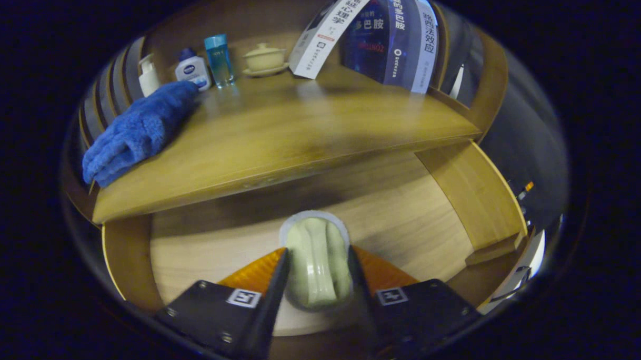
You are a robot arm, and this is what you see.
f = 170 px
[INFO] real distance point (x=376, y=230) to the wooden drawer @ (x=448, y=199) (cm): 13.6
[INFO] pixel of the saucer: (x=266, y=72)
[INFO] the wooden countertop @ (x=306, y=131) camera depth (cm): 12.4
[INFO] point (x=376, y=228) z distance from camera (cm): 18.9
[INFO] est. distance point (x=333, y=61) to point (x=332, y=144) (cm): 34.5
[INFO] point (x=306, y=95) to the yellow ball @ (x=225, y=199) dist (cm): no yellow ball in this image
